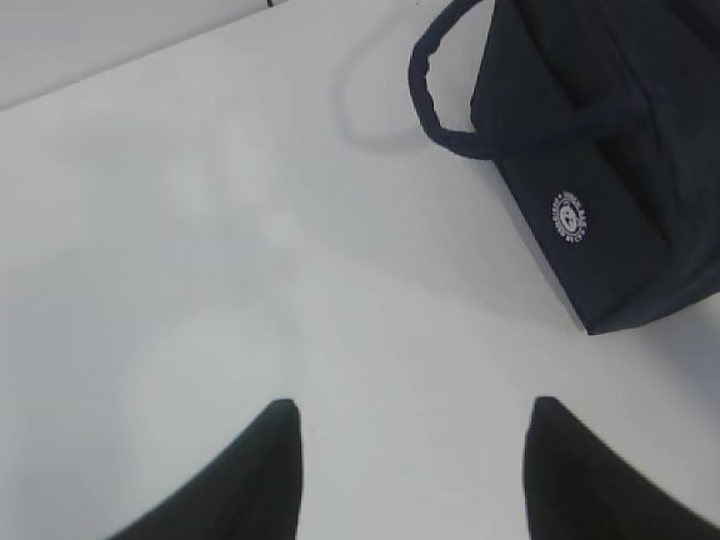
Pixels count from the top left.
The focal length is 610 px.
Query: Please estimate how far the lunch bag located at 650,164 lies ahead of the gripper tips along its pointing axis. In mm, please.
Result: approximately 215 mm
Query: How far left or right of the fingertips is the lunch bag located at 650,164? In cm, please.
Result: 12.4 cm to the right
